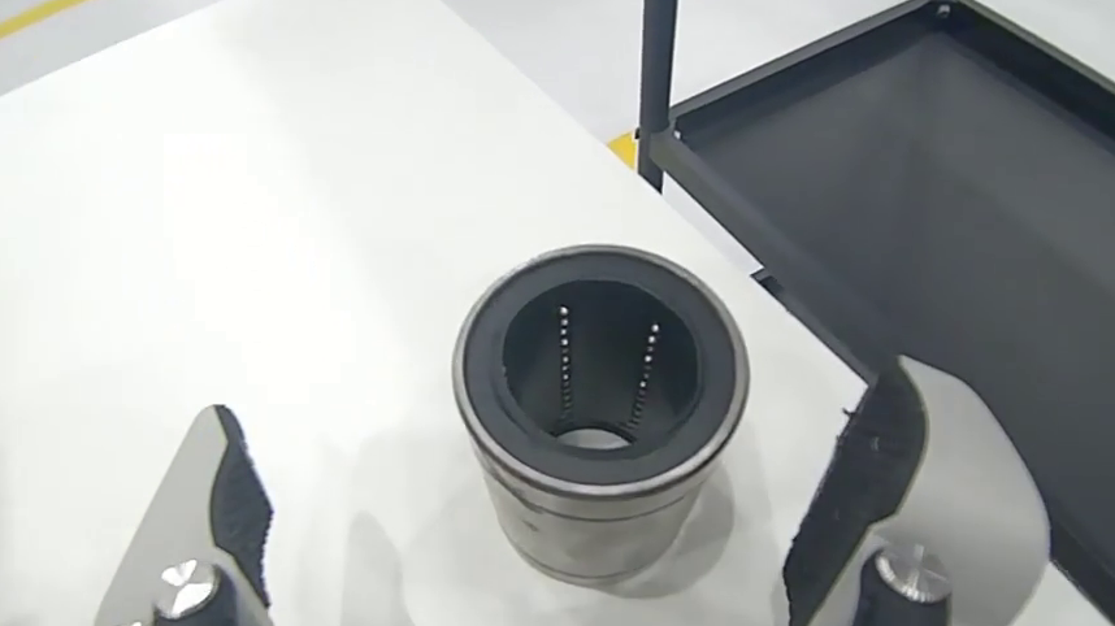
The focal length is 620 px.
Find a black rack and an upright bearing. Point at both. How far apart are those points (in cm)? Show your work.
Black rack: pixel (1050, 214), depth ≈ 45.3 cm
Upright bearing: pixel (603, 475), depth ≈ 9.4 cm
Offset in the image plane ≈ 40.2 cm
Depth offset = 45.3 - 9.4 = 35.9 cm
Straight-line distance = sqrt(offset in the image plane^2 + depth offset^2) = sqrt(40.2^2 + 35.9^2) = 53.9 cm
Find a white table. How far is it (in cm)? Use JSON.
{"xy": [135, 235], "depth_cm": 22.1}
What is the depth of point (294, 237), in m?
0.215
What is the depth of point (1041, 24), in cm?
120.7
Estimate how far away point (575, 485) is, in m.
0.094
